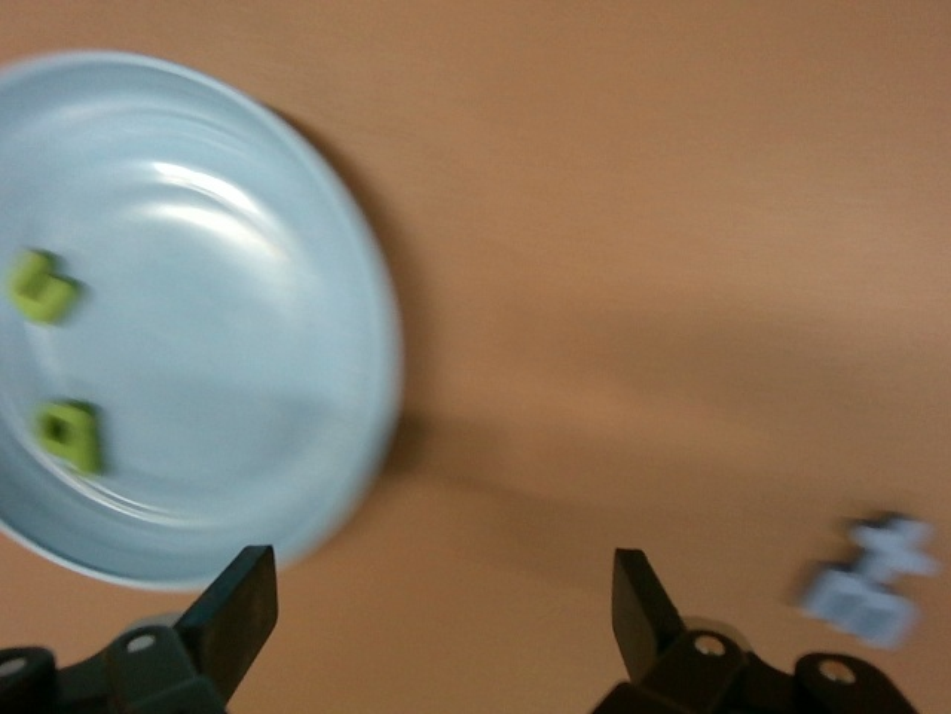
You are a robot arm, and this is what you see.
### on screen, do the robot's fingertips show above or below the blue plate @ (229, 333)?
Below

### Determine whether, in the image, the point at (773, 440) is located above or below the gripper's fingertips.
Above

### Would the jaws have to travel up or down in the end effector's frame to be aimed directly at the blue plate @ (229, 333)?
Up

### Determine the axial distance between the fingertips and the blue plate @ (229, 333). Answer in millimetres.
72 mm

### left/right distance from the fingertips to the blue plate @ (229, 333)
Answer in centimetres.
Left 9.0 cm

